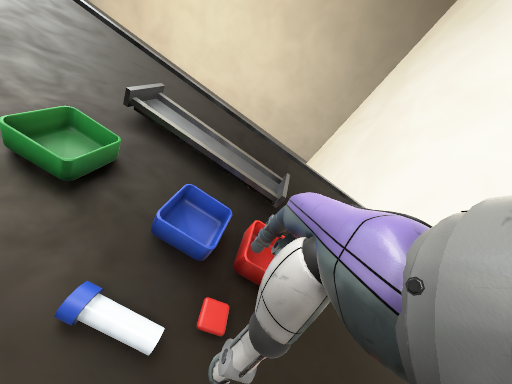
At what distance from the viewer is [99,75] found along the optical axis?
375 millimetres

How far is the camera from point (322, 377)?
228mm

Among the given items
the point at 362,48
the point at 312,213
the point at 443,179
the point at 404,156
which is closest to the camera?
the point at 312,213

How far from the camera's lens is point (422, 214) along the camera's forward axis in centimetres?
76.8

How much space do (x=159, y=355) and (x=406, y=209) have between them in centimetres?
99.3

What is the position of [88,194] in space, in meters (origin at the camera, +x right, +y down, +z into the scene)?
(-0.186, 0.003, 0.221)

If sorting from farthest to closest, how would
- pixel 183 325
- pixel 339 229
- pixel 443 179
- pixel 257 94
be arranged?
pixel 257 94
pixel 443 179
pixel 183 325
pixel 339 229

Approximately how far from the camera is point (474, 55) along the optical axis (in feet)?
3.414

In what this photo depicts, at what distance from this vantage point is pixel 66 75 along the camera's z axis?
0.327 metres

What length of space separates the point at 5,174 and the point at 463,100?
58.02 inches

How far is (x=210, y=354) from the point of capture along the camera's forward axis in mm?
185

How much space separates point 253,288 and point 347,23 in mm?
3205

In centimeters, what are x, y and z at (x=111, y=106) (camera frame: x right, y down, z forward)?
(-24.5, -14.5, 33.6)

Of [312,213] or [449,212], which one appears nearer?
[312,213]

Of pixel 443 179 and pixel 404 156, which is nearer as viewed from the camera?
pixel 443 179

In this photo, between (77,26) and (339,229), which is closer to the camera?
(339,229)

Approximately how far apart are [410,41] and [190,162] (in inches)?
128.34

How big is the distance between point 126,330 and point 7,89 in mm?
336

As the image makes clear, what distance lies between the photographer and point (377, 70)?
254.2 centimetres

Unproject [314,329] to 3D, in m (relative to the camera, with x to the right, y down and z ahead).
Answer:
(0.078, 0.183, 0.264)

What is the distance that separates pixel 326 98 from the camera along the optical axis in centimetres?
283.2

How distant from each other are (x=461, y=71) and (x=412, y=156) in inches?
21.91

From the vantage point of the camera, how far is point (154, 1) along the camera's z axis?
8.800ft
